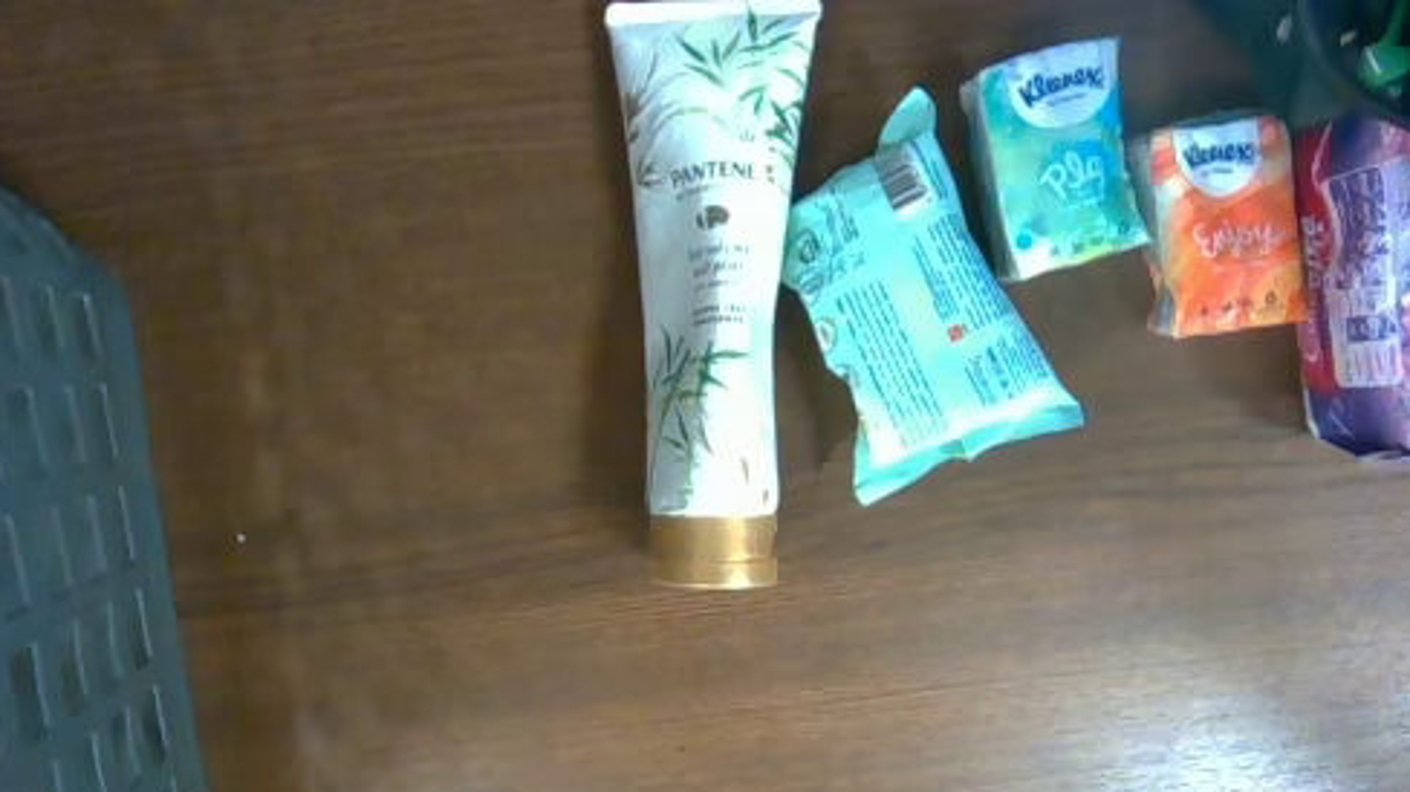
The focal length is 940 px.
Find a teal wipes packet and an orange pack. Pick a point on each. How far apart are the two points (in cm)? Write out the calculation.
Teal wipes packet: pixel (931, 351), depth ≈ 32.8 cm
Orange pack: pixel (1214, 169), depth ≈ 32.9 cm
Gap in the image plane ≈ 12.0 cm
Depth gap = 32.9 − 32.8 = 0.1 cm
Distance = √(gap in the image plane² + depth gap²) = √(12.0² + 0.1²) = 12.0 cm
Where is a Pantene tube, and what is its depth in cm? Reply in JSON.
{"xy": [715, 56], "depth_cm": 32.8}
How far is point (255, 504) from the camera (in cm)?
37.5
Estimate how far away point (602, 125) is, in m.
0.354
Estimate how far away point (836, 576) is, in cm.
38.1
